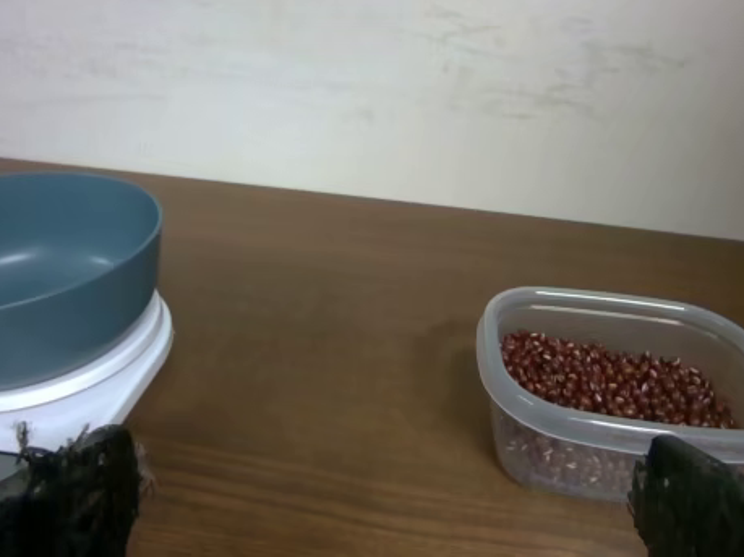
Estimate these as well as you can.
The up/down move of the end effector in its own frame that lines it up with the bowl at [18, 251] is 6.8 cm down.
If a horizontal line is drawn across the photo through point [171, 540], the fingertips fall above it.
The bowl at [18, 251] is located 36.7 cm from the end effector's fingertips.
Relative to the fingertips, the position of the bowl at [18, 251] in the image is higher.
